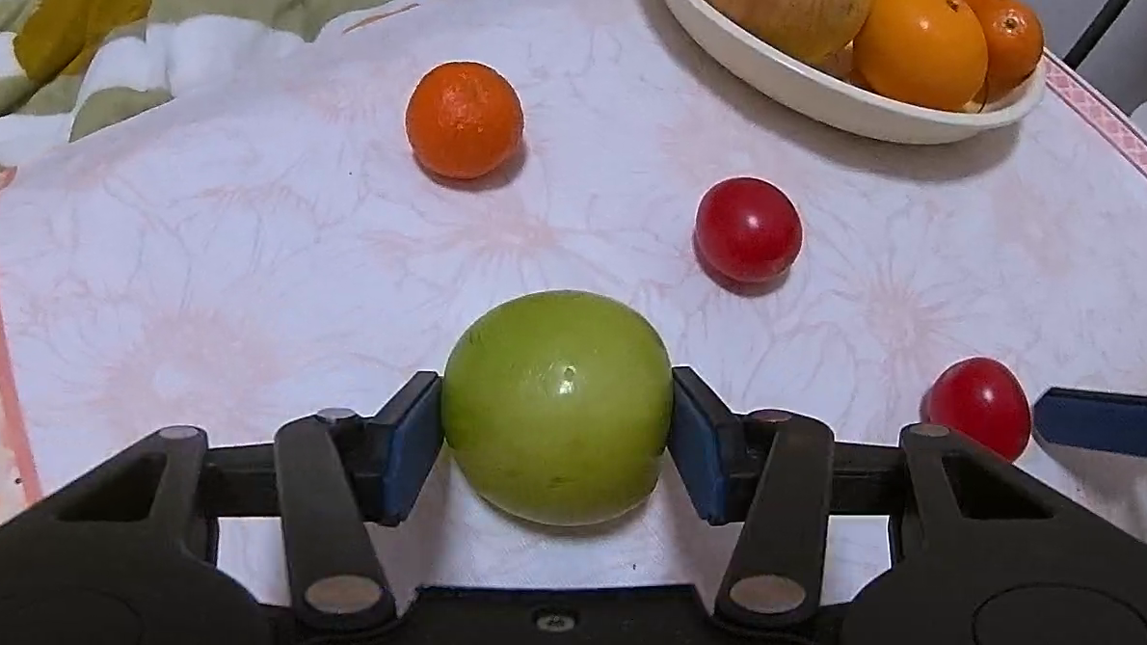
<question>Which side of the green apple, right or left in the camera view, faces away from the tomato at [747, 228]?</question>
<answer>left</answer>
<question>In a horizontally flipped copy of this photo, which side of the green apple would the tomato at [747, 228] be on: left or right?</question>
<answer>left</answer>
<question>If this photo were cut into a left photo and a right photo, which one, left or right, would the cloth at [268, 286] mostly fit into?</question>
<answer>left</answer>
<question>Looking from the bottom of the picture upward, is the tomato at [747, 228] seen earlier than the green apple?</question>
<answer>no</answer>
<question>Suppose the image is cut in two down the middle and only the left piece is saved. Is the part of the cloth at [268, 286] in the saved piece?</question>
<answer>yes</answer>
